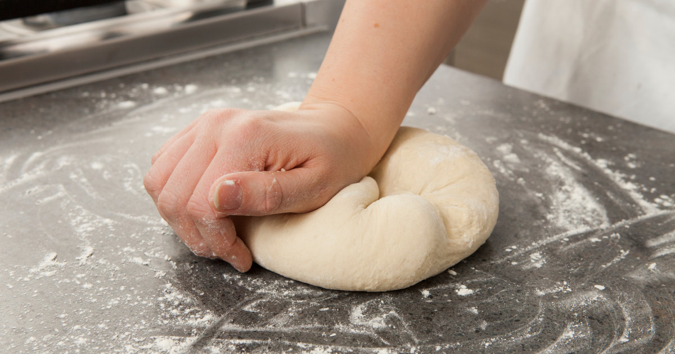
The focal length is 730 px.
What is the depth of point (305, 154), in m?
0.524
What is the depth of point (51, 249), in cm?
56.9
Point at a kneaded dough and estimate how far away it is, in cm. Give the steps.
Pixel: (386, 220)
Edge pixels: (259, 263), (493, 182)
Span in the image = sqrt((493 - 259)^2 + (263 - 182)^2) = 248 px
True span ≈ 18.5 cm
Depth = focal length * true span / span in the image = 730 * 18.5 / 248 = 54.5 cm
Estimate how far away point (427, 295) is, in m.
0.523
